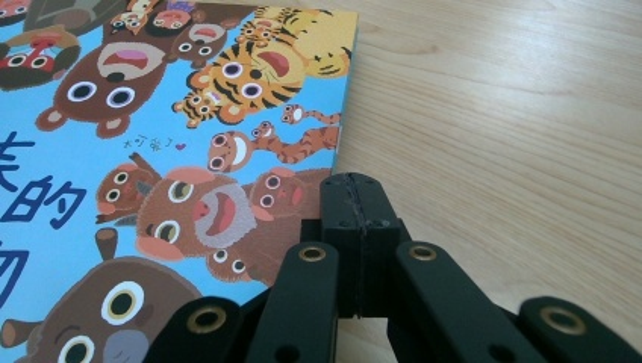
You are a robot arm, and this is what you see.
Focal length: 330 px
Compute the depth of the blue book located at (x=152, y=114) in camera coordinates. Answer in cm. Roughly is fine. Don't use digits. Thirteen centimetres
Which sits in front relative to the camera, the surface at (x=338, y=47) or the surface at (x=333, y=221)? The surface at (x=333, y=221)
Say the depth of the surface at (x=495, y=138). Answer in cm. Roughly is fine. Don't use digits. Fourteen centimetres
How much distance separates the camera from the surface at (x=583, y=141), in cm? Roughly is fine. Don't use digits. Fourteen centimetres
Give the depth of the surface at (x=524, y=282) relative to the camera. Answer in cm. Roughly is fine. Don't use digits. Eleven centimetres
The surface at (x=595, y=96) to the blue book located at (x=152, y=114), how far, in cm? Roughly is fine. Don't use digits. Nineteen centimetres
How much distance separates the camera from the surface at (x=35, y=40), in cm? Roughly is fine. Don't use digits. Fifteen centimetres
